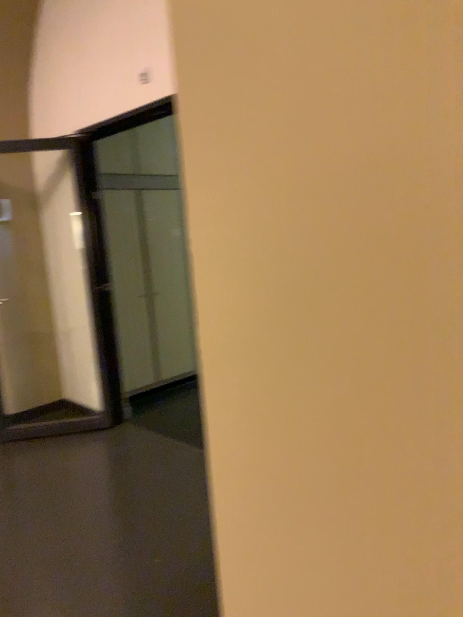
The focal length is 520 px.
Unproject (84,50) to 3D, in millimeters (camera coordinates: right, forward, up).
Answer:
(-981, 3473, 1687)

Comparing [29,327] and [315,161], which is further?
[29,327]

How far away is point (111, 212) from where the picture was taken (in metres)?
4.42

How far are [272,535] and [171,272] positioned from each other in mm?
3744

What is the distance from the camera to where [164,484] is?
299cm

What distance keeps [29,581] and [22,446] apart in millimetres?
1636

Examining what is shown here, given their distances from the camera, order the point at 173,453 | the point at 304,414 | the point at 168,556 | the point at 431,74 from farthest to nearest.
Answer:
the point at 173,453
the point at 168,556
the point at 304,414
the point at 431,74

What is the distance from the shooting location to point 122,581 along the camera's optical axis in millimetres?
2180

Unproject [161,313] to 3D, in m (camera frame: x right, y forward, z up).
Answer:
(-0.60, 4.50, -0.10)

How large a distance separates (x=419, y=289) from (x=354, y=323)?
0.39 feet

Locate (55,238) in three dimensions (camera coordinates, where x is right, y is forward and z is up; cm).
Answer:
(-142, 420, 51)

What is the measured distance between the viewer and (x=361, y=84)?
2.27ft

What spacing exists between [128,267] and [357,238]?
151 inches

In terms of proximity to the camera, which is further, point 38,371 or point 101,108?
point 38,371

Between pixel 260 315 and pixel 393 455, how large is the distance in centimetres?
31

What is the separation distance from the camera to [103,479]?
312cm

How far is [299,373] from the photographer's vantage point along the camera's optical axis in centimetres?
86

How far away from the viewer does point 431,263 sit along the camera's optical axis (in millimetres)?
668

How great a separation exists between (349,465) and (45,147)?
11.5 feet

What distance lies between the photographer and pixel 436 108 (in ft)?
2.07

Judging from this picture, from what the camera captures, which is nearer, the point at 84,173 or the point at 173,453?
the point at 173,453

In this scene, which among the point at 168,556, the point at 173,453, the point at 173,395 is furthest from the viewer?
the point at 173,395

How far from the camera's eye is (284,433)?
91 centimetres
